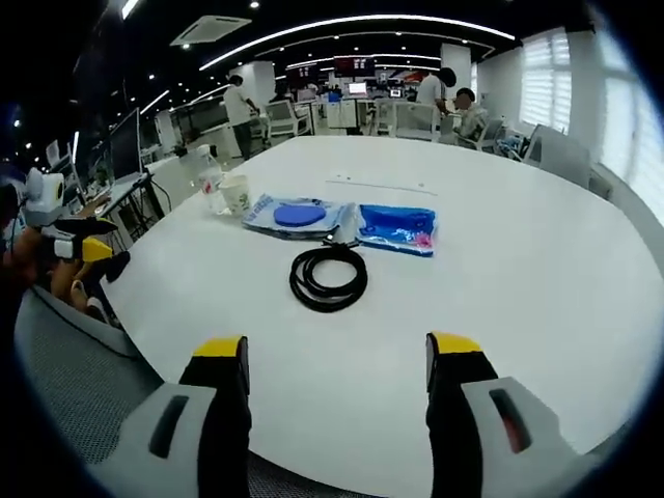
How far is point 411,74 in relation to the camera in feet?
12.187

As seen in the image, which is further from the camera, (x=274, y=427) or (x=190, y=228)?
(x=190, y=228)

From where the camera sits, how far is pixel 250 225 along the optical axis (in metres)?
0.415

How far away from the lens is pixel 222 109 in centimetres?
442.2

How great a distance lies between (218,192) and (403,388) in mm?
513

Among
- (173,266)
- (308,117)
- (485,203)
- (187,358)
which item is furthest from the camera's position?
(308,117)

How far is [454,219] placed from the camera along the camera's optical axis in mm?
396

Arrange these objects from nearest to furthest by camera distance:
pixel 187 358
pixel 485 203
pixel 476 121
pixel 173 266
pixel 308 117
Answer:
1. pixel 187 358
2. pixel 173 266
3. pixel 485 203
4. pixel 476 121
5. pixel 308 117

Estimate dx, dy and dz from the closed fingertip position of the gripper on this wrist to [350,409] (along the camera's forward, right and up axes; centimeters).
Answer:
(3.8, 0.3, -10.0)

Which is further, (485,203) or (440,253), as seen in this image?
(485,203)

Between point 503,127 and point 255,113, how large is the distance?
3609 mm

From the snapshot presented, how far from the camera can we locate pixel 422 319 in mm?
238

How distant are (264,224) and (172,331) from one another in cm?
26.1

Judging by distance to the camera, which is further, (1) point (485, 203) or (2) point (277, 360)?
(1) point (485, 203)

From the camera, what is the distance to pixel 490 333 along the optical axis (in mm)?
203

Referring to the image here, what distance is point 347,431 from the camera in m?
0.147

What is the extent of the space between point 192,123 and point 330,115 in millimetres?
3597

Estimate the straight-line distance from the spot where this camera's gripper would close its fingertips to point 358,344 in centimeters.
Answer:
10.9

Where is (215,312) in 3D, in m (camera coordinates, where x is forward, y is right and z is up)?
(0.264, -0.168, -0.094)

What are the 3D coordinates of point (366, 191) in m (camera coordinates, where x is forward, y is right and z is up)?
(0.510, 0.075, 0.130)

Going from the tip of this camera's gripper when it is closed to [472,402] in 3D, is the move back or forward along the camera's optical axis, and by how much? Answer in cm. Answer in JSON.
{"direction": "back", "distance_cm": 8.2}

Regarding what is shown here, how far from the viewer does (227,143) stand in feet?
11.826

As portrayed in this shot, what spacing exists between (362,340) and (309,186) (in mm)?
435

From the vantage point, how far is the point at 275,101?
2.498 m

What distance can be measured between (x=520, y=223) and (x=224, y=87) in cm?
659.4

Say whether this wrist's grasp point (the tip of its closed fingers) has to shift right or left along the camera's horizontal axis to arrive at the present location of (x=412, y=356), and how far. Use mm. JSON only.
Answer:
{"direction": "right", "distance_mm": 71}

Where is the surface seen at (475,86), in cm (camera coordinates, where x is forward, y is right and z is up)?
(321.8, 320.6, 363.4)
